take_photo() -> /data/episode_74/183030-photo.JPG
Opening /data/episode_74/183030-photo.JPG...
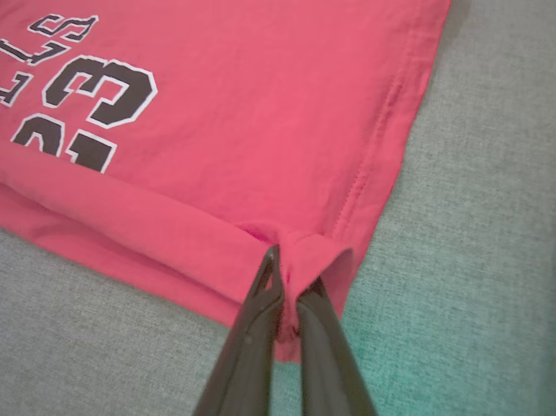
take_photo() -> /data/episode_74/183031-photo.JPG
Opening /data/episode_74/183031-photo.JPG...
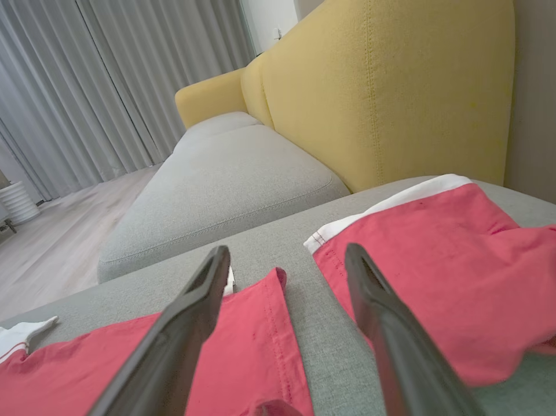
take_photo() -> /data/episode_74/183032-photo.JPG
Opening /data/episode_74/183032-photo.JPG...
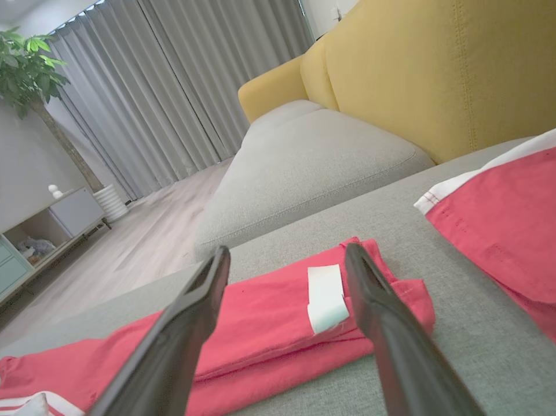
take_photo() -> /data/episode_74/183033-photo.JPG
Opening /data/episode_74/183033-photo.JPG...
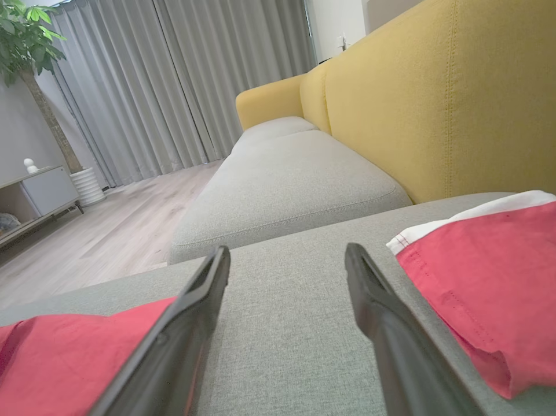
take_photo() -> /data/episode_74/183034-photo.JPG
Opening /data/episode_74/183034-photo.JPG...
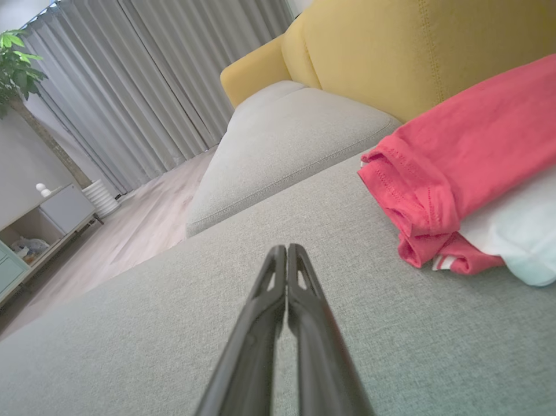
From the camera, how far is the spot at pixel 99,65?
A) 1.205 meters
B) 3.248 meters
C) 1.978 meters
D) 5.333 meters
B)
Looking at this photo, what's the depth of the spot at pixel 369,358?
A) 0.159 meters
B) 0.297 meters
A)
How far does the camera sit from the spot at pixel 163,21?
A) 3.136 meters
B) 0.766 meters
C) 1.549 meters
A)
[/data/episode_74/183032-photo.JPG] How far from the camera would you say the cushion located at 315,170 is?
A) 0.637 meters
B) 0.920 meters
A)
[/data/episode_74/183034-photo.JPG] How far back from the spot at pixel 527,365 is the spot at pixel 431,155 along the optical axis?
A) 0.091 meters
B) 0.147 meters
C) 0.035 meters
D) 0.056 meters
A)
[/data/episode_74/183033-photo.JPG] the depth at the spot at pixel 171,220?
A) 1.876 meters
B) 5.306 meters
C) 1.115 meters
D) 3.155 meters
A)
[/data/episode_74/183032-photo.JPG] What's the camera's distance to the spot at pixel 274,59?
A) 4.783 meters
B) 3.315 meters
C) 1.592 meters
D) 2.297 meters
B)
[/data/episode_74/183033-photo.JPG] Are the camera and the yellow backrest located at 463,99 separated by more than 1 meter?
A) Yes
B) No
B)
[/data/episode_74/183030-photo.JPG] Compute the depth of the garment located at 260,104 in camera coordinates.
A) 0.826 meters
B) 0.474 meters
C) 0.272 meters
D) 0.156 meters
D)
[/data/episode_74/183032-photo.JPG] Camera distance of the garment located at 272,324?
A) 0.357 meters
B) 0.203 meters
B)
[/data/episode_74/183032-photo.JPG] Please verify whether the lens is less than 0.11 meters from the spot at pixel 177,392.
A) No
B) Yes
B)
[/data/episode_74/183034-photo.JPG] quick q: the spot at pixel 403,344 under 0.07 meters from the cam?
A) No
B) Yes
A)
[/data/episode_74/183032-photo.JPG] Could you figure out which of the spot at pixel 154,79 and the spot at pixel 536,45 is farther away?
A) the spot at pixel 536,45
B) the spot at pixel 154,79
B)
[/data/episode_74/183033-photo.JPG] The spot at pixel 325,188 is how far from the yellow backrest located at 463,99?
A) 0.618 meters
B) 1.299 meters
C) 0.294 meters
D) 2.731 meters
C)
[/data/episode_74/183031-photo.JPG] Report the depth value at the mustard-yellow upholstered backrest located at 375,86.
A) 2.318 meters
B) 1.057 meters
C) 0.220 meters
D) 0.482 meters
D)
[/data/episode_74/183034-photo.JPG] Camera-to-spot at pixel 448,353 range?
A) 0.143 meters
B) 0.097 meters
A)
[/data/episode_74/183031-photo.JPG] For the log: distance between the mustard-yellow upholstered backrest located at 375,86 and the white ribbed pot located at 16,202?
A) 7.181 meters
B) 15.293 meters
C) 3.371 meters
C)
